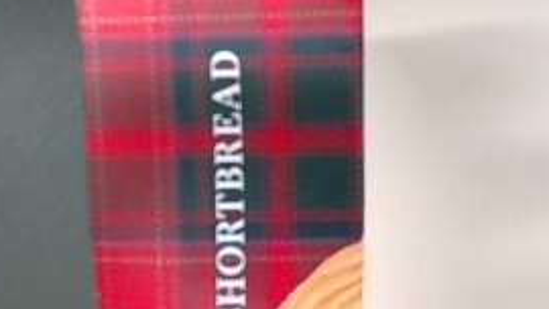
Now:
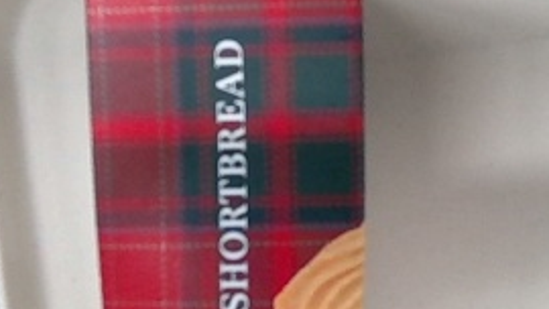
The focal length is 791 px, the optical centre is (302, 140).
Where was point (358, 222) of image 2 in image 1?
moved
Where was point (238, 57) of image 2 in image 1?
moved
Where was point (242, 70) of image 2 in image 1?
moved
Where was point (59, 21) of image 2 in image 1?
out of view
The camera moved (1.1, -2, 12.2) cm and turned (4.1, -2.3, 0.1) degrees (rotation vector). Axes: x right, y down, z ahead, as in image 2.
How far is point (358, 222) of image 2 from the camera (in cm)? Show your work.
Same point in image 1: it moved, so can't triangulate
Depth by eye ~ 12.1 cm
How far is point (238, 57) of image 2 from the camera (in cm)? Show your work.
Same point in image 1: it moved, so can't triangulate
Depth by eye ~ 11.7 cm
